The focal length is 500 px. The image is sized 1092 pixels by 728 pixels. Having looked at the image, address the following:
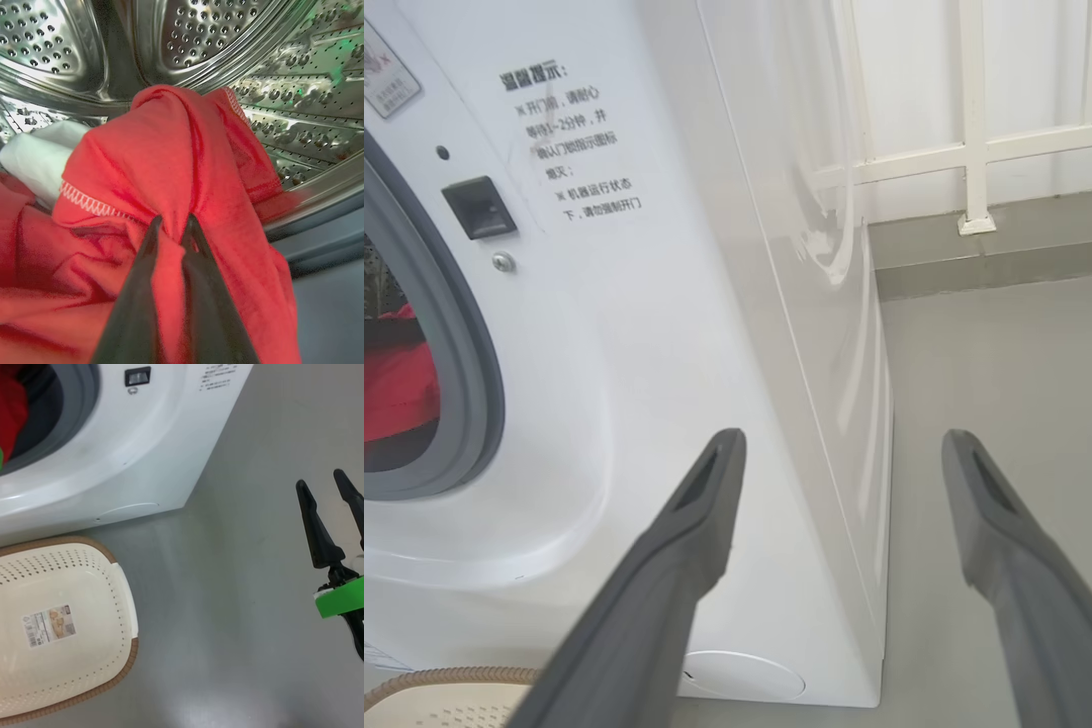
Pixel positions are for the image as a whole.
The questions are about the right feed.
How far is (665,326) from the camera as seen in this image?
18.7 centimetres

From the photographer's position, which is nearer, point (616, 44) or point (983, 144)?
point (616, 44)

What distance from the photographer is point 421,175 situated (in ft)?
0.658

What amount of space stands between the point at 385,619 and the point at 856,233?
0.527 meters

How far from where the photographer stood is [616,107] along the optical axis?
0.146m

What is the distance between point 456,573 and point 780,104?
1.229ft

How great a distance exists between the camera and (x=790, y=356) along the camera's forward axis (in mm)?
228

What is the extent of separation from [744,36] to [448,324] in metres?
0.176

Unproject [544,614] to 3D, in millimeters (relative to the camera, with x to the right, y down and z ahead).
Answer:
(-126, 176, 372)

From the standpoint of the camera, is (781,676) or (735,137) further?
(781,676)

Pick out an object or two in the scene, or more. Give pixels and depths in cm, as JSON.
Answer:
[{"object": "white railing", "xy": [1091, 121], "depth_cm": 68.8}, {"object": "washing machine", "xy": [635, 333], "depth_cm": 19.2}]

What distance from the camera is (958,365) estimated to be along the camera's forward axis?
0.682 metres

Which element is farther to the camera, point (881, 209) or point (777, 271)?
point (881, 209)

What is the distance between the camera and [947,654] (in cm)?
39.2

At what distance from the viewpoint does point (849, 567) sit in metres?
0.303

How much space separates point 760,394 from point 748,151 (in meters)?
0.096

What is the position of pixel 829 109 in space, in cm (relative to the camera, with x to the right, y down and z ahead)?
(7.7, -19.3, 36.6)

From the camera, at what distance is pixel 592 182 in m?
0.162
